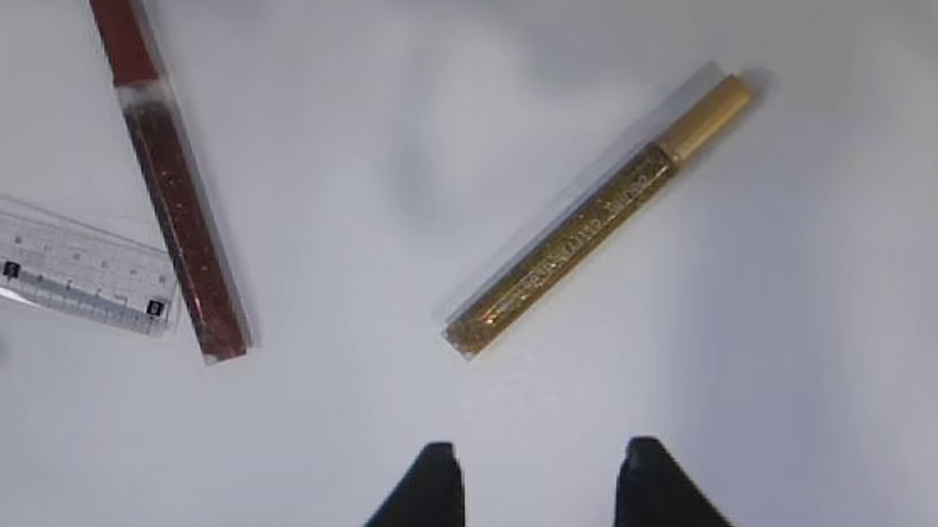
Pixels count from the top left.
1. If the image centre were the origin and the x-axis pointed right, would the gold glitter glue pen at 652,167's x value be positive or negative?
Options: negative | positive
positive
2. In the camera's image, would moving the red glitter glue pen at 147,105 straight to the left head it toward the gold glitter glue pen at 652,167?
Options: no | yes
no
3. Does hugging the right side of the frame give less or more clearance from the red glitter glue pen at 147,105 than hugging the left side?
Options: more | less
more
